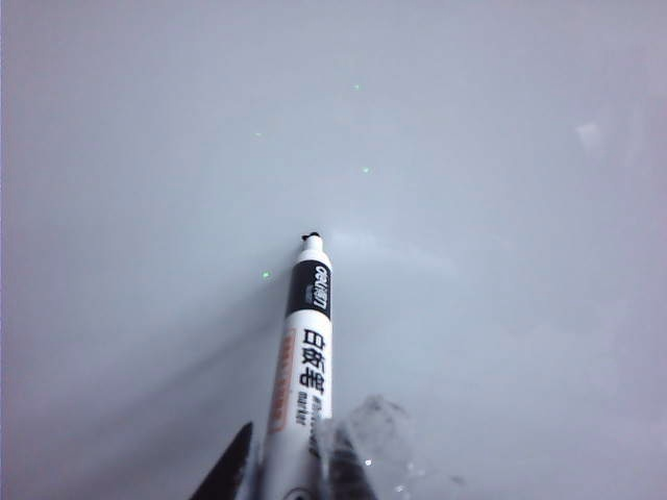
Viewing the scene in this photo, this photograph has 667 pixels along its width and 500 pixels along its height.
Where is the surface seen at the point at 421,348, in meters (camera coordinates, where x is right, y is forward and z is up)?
(0.032, 0.186, -0.039)

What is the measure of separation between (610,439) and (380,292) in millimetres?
97

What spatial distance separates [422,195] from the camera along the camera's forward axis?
0.581 feet

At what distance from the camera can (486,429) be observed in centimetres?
18.3

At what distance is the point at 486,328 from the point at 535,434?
0.143 ft

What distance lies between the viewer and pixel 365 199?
0.18 m

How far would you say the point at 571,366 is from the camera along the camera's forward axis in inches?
6.71

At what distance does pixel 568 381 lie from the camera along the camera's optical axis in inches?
6.76

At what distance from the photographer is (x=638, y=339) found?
0.16 m

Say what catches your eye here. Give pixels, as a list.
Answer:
- marker pen (303, 343)

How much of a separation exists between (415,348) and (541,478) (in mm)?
67

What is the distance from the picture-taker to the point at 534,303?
0.561 ft

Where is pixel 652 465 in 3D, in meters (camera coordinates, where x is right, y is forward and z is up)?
(0.111, 0.167, -0.077)

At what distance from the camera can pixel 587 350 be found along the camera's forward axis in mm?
168

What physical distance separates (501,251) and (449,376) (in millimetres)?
53
